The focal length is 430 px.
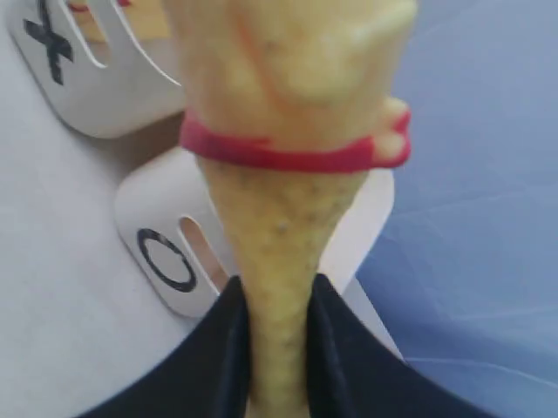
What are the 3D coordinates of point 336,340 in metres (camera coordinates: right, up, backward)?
(0.011, -0.028, -0.082)

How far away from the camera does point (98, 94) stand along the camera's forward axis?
294 mm

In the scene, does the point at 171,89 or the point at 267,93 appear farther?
the point at 171,89

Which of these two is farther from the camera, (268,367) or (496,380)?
(496,380)

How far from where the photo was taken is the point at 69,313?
33.3cm

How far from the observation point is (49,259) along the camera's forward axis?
33.1 centimetres

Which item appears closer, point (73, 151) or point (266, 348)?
point (266, 348)

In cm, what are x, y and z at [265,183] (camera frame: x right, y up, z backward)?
(-0.2, 0.1, -7.5)

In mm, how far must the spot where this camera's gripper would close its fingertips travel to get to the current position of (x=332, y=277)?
277

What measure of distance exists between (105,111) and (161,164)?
0.182 ft

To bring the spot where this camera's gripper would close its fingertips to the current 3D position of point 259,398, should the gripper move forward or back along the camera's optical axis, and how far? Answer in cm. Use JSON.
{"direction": "back", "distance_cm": 1.8}

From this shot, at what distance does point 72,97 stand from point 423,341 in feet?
2.443

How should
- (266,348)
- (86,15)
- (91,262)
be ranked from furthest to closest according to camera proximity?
1. (91,262)
2. (86,15)
3. (266,348)

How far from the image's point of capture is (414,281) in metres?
0.750

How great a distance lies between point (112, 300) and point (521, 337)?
0.638 metres

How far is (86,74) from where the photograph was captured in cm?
28.8

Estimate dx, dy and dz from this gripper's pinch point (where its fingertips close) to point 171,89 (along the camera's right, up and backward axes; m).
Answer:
(-0.066, 0.095, -0.149)

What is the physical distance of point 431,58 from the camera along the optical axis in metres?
0.549

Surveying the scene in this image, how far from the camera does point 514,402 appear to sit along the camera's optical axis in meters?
0.773

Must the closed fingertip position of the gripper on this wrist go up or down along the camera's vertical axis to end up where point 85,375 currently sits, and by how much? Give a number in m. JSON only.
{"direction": "down", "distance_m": 0.110}

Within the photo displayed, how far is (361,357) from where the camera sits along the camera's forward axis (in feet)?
0.249

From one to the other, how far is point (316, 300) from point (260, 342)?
0.016 m

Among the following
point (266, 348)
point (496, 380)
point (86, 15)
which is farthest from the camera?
point (496, 380)

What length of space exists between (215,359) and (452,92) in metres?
0.557

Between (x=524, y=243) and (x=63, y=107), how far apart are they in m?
0.595

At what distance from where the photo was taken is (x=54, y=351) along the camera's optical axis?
1.048 feet

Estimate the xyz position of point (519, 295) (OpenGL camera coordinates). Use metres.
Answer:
(0.364, -0.158, -0.653)
